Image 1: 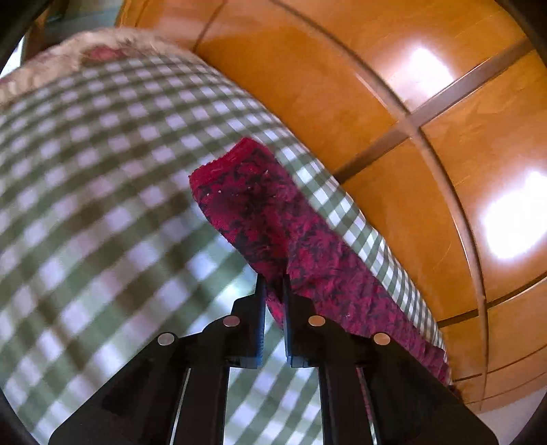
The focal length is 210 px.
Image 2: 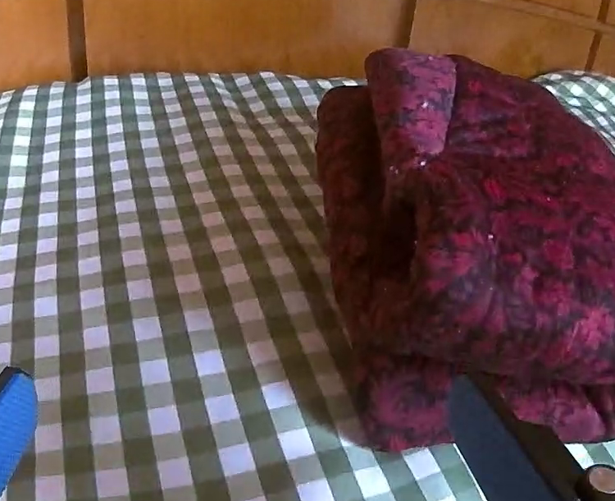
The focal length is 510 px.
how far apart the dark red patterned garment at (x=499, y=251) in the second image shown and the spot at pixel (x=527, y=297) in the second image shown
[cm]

2.2 centimetres

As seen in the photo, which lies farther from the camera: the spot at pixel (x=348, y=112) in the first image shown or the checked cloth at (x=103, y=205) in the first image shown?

the spot at pixel (x=348, y=112) in the first image shown

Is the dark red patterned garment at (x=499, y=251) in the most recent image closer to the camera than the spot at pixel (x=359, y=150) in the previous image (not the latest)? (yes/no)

yes

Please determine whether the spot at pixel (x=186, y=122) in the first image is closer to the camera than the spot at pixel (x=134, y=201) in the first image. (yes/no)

no

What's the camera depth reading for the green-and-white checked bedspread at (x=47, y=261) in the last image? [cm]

30.5 centimetres

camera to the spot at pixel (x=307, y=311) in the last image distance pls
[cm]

31.1 centimetres

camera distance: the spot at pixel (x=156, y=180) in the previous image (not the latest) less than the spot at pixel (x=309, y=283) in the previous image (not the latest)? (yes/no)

yes

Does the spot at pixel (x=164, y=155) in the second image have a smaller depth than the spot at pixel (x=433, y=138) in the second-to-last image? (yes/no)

no

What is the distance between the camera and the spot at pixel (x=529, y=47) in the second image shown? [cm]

69.7 centimetres

